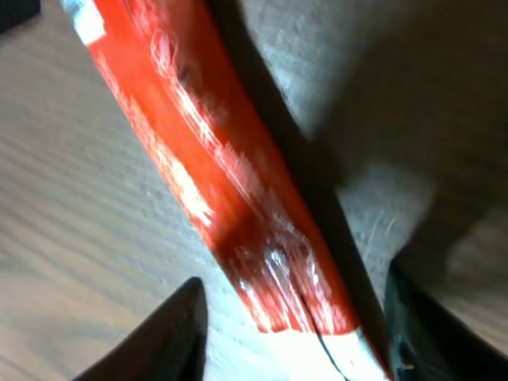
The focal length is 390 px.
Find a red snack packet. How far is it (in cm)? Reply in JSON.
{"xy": [133, 5], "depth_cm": 7.1}
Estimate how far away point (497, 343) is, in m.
0.095
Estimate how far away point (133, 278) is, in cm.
12.2
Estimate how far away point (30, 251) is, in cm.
13.1
